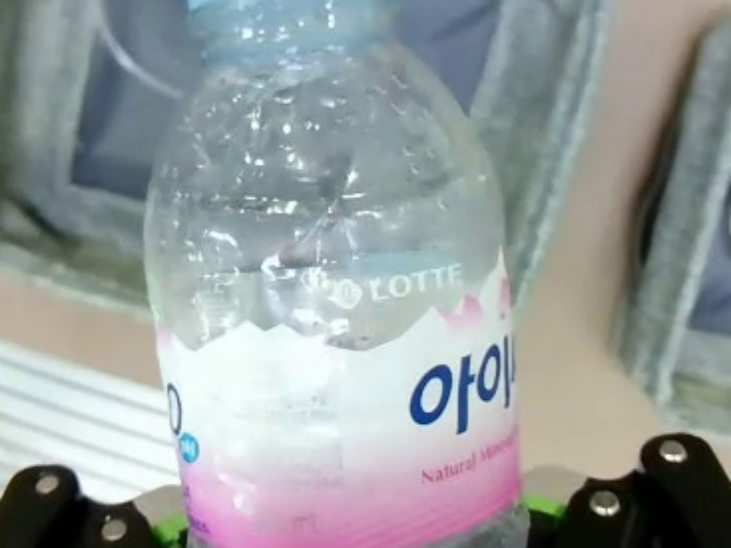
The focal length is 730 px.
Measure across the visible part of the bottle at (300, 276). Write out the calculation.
Real span ≈ 5.5 cm
Edge pixels: (149, 290), (502, 258)
Apparent span = √((502 - 149)² + (290 - 258)²) = 354 px
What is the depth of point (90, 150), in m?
0.40
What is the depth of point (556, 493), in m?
0.12
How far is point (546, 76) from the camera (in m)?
0.35
